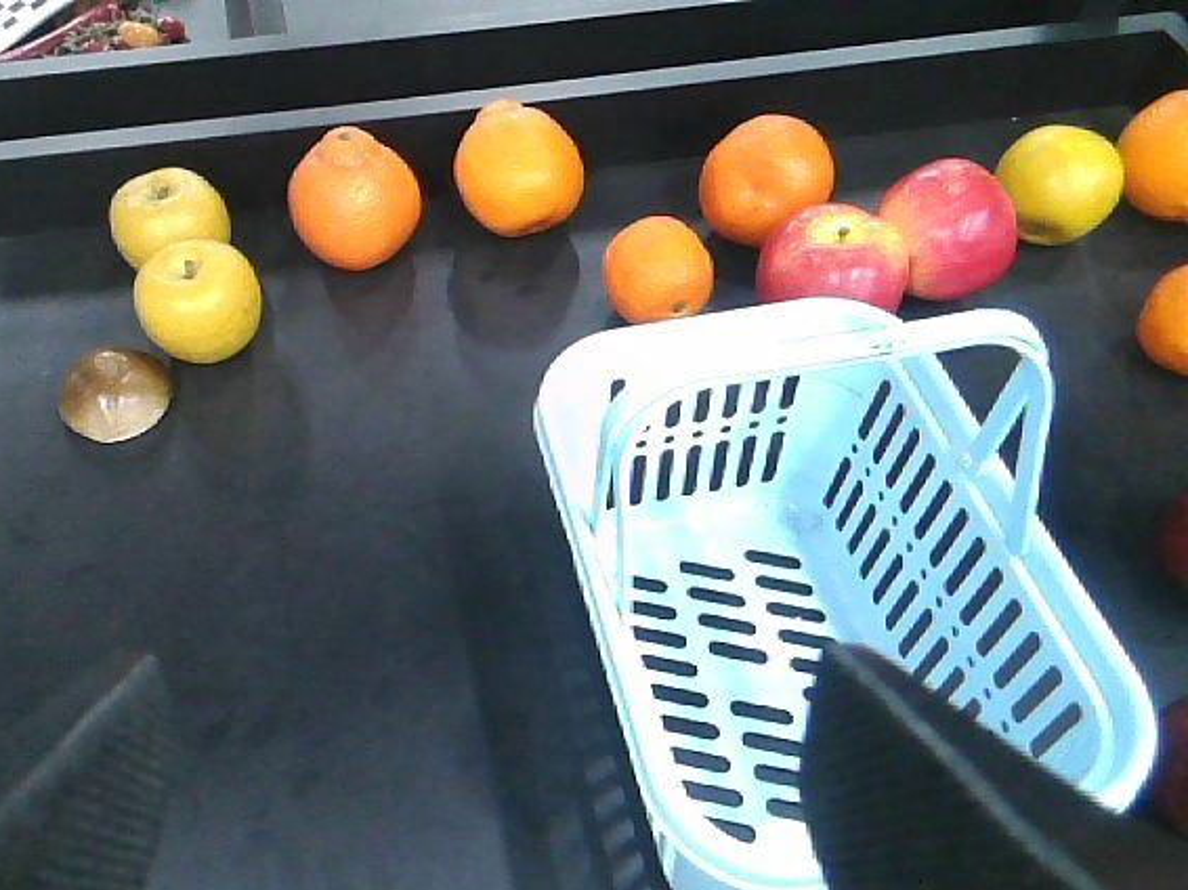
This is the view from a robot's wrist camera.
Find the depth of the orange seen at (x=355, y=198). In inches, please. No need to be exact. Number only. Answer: 28
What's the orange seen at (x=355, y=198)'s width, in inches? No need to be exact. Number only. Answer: 4
